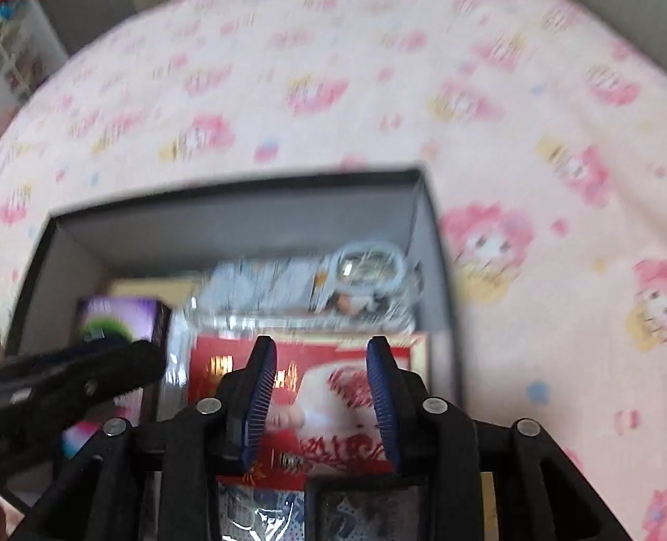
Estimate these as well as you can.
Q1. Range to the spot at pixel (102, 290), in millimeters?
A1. Around 255 millimeters.

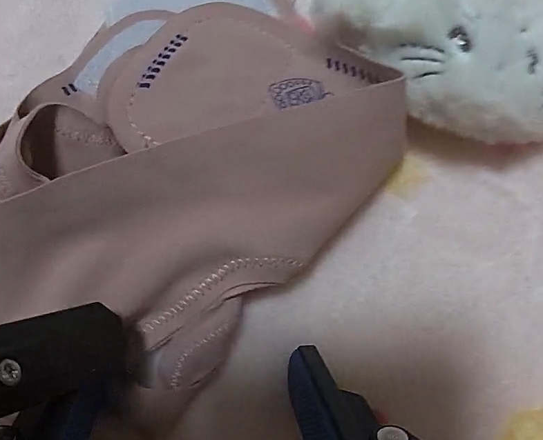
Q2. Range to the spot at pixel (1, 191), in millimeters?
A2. Around 96 millimeters.

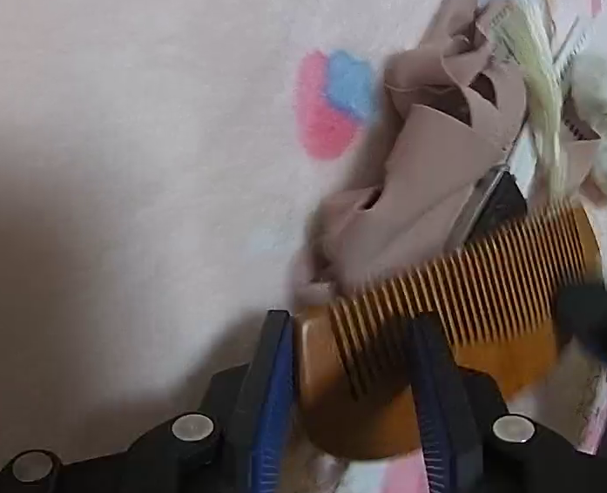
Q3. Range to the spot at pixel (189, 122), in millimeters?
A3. Around 107 millimeters.

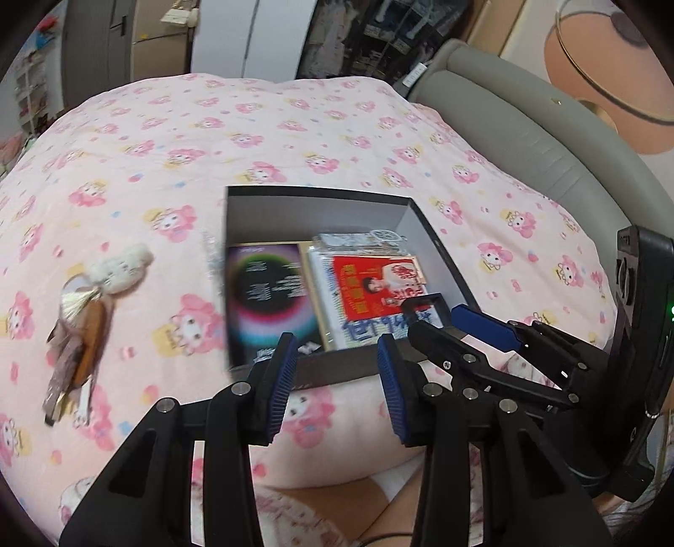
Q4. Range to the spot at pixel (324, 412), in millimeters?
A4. Around 271 millimeters.

